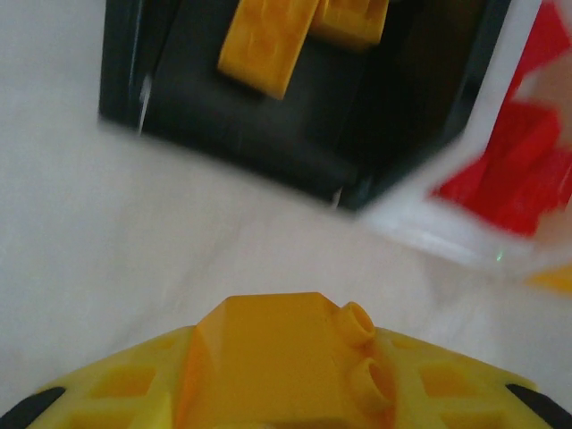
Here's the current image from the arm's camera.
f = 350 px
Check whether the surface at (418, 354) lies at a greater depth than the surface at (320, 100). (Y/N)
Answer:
N
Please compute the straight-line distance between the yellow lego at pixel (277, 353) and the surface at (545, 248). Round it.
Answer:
The straight-line distance between the yellow lego at pixel (277, 353) and the surface at (545, 248) is 19cm.
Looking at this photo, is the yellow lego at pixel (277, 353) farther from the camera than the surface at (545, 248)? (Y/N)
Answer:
N
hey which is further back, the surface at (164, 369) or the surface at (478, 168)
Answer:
Of the surface at (164, 369) and the surface at (478, 168), the one sitting further away is the surface at (478, 168).
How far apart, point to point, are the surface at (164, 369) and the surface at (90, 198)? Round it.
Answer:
The vector from the surface at (164, 369) to the surface at (90, 198) has a length of 12cm.
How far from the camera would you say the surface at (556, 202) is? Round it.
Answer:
The photo places the surface at (556, 202) at a depth of 19cm.
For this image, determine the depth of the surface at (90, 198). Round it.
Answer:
The range from the camera to the surface at (90, 198) is 16cm.
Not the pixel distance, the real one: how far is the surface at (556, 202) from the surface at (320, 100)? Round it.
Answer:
The surface at (556, 202) and the surface at (320, 100) are 14cm apart.
